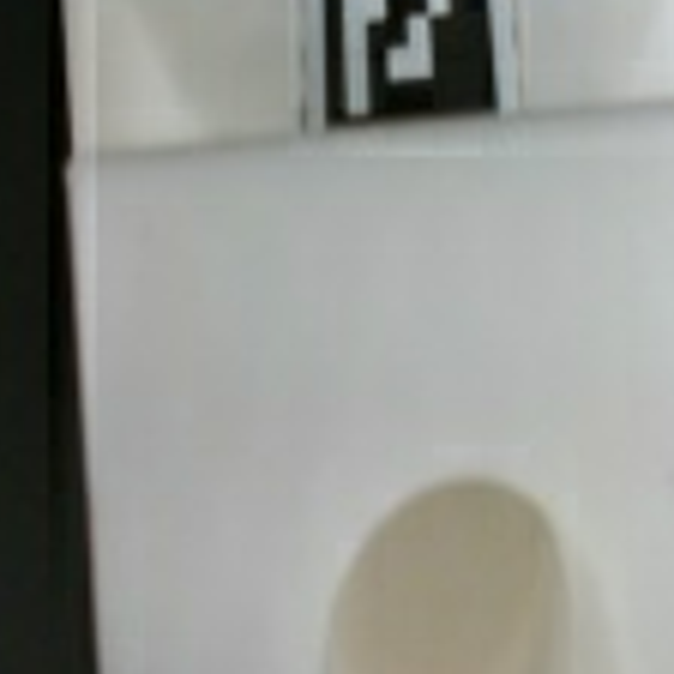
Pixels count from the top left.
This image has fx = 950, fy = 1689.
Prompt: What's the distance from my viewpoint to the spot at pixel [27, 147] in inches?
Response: approximately 5.3 inches

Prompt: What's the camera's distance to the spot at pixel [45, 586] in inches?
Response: approximately 5.5 inches

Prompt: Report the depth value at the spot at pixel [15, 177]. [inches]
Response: approximately 5.3 inches

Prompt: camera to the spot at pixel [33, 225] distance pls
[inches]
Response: approximately 5.3 inches

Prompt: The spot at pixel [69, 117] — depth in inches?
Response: approximately 5.2 inches

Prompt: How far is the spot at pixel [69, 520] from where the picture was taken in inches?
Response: approximately 5.5 inches

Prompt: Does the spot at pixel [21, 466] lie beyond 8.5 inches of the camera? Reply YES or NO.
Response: NO

